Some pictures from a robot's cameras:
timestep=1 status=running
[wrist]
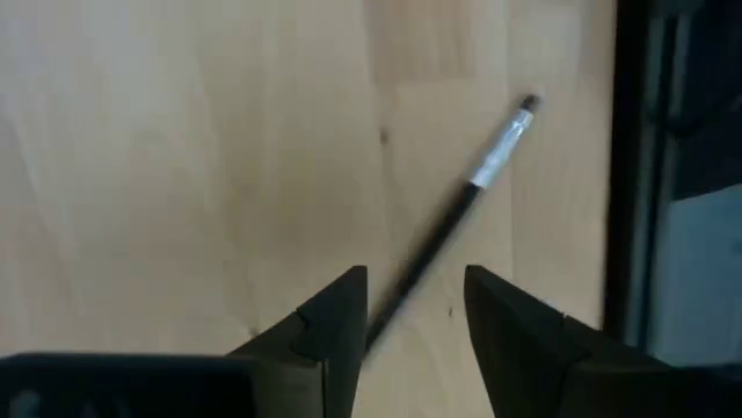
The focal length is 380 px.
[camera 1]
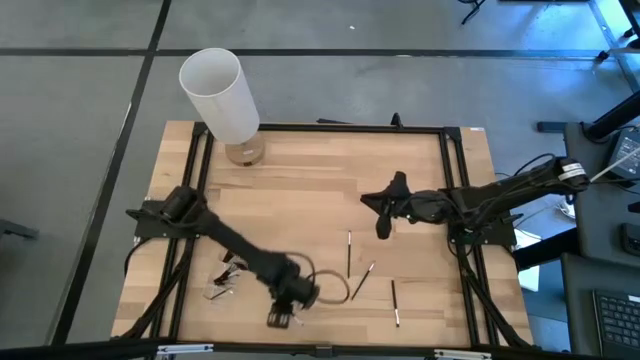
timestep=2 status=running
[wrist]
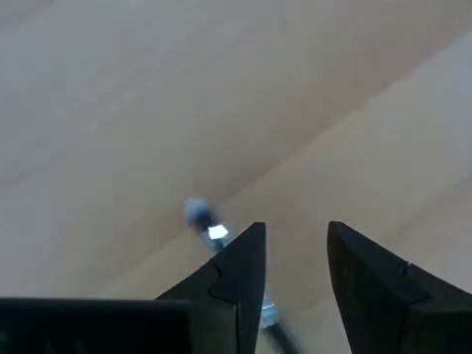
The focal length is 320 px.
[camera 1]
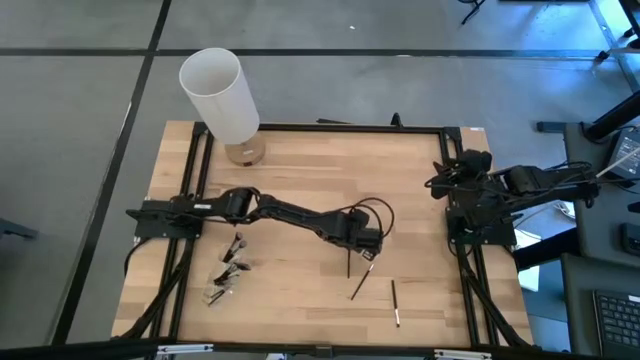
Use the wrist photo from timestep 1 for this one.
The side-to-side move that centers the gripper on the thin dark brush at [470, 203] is 0.9 inches right.
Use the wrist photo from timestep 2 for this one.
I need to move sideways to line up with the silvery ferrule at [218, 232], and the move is 1.0 inches left.
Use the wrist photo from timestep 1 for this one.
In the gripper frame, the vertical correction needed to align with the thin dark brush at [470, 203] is 0.5 inches up.
